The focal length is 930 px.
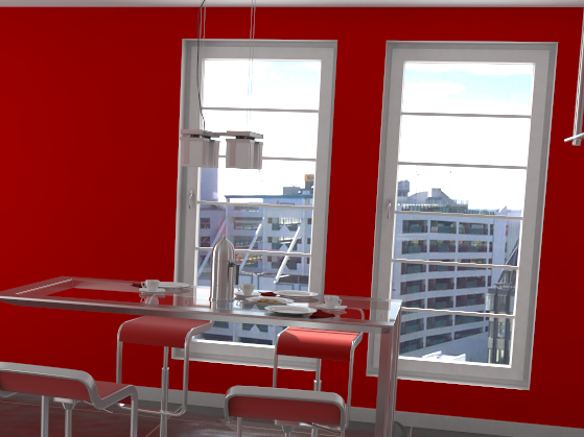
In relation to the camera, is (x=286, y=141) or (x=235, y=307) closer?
(x=235, y=307)

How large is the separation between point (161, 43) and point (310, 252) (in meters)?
1.67

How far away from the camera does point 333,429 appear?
463cm

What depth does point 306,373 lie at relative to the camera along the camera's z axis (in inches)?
235

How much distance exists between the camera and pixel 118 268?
6.16 m

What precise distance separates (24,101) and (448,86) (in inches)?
110

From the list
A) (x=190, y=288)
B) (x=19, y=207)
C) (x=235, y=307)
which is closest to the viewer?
(x=235, y=307)

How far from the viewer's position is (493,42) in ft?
18.9

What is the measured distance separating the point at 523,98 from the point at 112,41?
264 centimetres

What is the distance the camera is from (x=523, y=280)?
5.85 m

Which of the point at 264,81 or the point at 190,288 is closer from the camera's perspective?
the point at 190,288

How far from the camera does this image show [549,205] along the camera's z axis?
18.7 feet

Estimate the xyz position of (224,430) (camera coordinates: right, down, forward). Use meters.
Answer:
(-0.41, 1.29, 5.54)

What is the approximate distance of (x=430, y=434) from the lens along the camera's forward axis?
5.72 m

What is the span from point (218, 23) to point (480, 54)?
1637mm

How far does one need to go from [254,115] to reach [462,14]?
4.67ft

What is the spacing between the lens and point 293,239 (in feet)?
20.0

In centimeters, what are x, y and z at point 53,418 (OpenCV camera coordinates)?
(-147, 123, 557)

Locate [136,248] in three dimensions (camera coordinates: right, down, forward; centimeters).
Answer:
(-104, 20, 614)

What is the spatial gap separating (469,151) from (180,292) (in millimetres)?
2445

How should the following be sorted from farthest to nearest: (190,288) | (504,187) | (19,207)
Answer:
(19,207), (504,187), (190,288)

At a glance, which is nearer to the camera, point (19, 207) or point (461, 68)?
point (461, 68)

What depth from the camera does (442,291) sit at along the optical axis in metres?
5.95
